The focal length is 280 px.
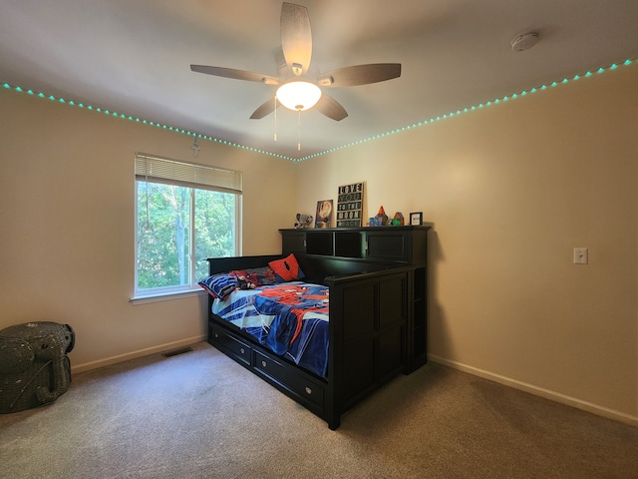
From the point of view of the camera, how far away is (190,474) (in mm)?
1499

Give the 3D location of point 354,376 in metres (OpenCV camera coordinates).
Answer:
(0.26, 1.00, 2.02)

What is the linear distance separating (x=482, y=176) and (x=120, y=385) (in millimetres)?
3724

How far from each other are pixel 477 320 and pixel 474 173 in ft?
4.55

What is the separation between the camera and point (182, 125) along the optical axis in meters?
3.05

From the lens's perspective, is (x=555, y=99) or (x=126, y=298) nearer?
(x=555, y=99)

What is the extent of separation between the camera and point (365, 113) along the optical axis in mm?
2693

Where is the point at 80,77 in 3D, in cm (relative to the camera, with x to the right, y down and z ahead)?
(-185, -125, 213)

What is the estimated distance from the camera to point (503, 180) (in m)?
2.42

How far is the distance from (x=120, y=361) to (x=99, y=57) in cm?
270

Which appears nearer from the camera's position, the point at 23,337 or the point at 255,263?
the point at 23,337

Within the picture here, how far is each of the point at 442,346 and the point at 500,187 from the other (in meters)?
1.64

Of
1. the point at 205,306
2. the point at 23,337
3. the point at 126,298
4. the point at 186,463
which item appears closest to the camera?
the point at 186,463

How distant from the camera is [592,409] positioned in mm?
2025

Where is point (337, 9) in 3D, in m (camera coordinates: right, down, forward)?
(0.10, -1.24, 1.48)

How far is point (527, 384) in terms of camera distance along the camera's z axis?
2307 millimetres

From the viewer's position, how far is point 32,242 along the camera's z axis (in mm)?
2379

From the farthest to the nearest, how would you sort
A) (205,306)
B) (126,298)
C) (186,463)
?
(205,306) > (126,298) > (186,463)

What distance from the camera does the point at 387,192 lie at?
10.6 feet

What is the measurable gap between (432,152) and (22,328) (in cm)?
392

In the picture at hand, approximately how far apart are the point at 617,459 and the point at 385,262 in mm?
1923

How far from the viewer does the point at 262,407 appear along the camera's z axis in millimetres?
2090

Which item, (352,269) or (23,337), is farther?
(352,269)
